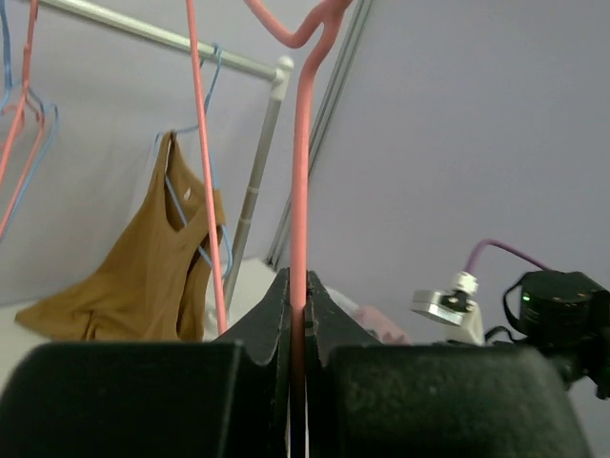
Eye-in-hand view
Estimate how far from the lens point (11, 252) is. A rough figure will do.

The camera is 24in from point (11, 252).

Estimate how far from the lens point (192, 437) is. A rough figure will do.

The camera is 1in from point (192, 437).

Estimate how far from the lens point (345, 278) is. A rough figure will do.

The camera is 41in from point (345, 278).

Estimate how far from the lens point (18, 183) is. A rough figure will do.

The camera is 22in from point (18, 183).

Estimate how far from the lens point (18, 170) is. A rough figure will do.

The camera is 22in from point (18, 170).

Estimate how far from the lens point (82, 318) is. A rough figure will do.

The camera is 26in from point (82, 318).

